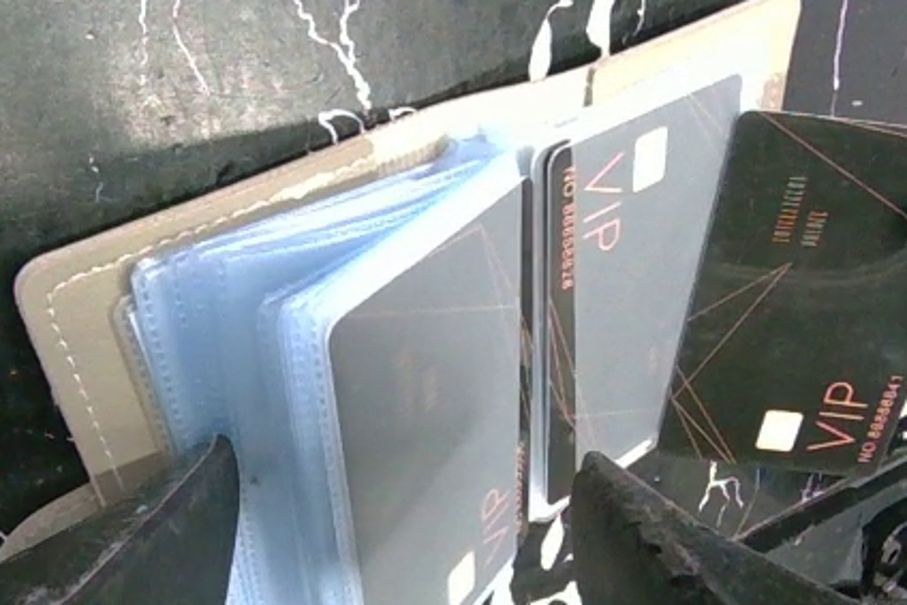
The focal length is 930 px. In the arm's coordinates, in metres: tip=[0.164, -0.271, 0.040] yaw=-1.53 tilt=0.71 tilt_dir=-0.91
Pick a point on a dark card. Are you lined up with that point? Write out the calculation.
Dark card: at (822, 296)
Spot straight below the gripper: (390, 462)
Error right in the image ≈ 0.112 m
Error up in the image ≈ 0.002 m
Image right, in the arm's axes = (cos(yaw), sin(yaw)) = (cos(-1.53), sin(-1.53)) = (0.041, -0.999)
Image up, in the arm's axes = (-sin(yaw), cos(yaw)) = (0.999, 0.041)
Move = error right × image right + error up × image up = 0.112 × (0.041, -0.999) + 0.002 × (0.999, 0.041) = (0.007, -0.112) m
New position = tip + move = (0.164, -0.271) + (0.007, -0.112) = (0.171, -0.383) m
Distance to move = √(0.007² + (-0.112)²) = 0.112 m
Lined up (within 0.02 m)? 0.112 ≥ 0.02, so no
